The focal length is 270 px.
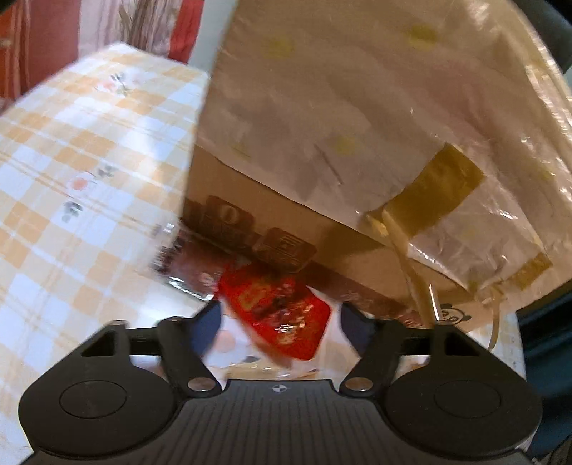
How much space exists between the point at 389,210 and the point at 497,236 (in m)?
0.070

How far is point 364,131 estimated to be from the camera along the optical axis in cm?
10.2

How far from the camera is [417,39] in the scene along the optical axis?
0.065 meters

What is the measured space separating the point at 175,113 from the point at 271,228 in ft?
0.665

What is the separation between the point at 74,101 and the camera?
0.702 ft

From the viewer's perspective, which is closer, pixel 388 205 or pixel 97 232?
pixel 388 205

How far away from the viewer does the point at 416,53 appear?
0.069 m

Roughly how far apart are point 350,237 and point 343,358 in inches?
4.13

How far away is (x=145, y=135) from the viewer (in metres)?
0.231

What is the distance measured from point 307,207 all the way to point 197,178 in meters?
0.068

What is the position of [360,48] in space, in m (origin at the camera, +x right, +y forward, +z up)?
(0.029, 0.075, 0.071)

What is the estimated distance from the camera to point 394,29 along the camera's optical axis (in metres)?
0.065

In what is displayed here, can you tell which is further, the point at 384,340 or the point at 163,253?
the point at 163,253

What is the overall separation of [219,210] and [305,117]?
0.089m

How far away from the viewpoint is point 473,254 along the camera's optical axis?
13.2 cm

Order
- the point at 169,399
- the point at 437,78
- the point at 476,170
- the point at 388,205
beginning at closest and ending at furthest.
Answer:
the point at 169,399 < the point at 437,78 < the point at 476,170 < the point at 388,205

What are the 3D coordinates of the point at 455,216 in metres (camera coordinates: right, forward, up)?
(0.091, 0.118, 0.014)

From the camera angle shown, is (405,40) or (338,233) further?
(338,233)

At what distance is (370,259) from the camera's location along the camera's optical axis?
166 mm

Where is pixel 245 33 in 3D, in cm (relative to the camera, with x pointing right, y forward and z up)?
(-1.4, 8.2, 8.3)

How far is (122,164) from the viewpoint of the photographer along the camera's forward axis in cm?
20.4

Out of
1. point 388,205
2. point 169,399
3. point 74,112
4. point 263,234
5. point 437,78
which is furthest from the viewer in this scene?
point 74,112

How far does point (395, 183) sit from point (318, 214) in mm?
48
